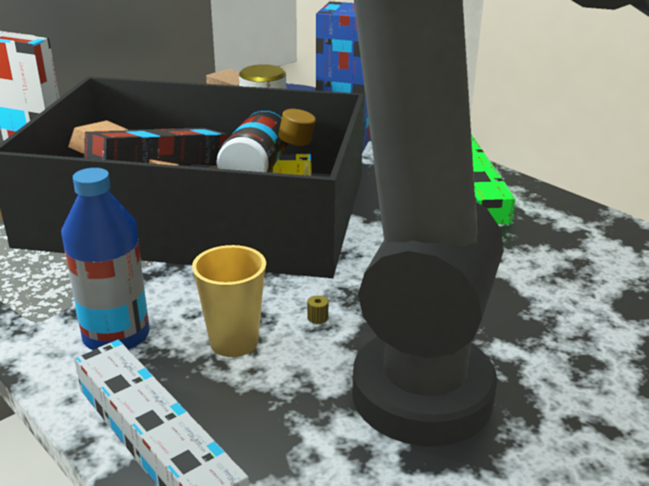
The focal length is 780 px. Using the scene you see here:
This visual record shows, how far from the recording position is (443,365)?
2.046ft

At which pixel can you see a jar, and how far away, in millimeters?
(253,144), 889 millimeters

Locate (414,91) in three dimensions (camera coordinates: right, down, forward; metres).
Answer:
(0.059, -0.100, 0.515)

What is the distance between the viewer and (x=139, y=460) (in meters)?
0.61

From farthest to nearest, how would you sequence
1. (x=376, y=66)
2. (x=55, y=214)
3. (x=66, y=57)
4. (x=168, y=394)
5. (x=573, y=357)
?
1. (x=66, y=57)
2. (x=55, y=214)
3. (x=573, y=357)
4. (x=168, y=394)
5. (x=376, y=66)

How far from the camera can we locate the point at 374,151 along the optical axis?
1.858ft

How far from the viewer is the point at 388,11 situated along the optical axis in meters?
0.49

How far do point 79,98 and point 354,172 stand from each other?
0.38m

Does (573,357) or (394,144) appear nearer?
(394,144)

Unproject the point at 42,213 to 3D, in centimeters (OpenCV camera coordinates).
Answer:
(-31.5, -3.3, 86.9)

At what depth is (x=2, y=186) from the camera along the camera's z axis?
85.9 centimetres

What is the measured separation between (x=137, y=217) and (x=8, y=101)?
1.258 feet

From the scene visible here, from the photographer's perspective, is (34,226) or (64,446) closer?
(64,446)

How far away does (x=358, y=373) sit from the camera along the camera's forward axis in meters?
0.66

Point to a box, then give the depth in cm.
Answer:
[156, 145], 91.4 cm

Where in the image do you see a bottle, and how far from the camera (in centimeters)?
[105,265], 68.9 centimeters

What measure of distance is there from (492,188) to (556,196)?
115 mm

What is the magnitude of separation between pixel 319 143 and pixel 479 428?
51.6 centimetres

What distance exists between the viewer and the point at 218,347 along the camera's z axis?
2.396ft

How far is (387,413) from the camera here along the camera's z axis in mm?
629
